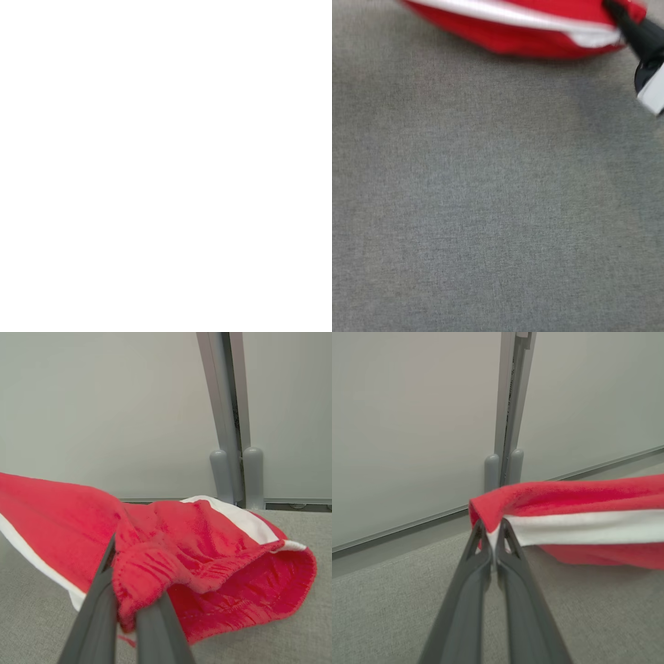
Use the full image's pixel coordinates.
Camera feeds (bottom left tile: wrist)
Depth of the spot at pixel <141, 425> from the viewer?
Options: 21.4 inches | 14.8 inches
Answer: 21.4 inches
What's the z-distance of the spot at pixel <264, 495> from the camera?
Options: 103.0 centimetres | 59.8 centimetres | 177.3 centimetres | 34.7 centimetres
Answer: 59.8 centimetres
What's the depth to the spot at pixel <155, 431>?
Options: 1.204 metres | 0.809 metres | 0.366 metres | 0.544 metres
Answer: 0.544 metres
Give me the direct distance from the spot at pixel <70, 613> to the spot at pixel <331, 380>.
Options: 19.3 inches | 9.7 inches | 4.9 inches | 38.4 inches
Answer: 19.3 inches
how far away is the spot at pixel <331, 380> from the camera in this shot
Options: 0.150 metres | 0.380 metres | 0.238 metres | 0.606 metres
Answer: 0.380 metres
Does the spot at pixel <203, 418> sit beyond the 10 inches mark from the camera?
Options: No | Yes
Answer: Yes
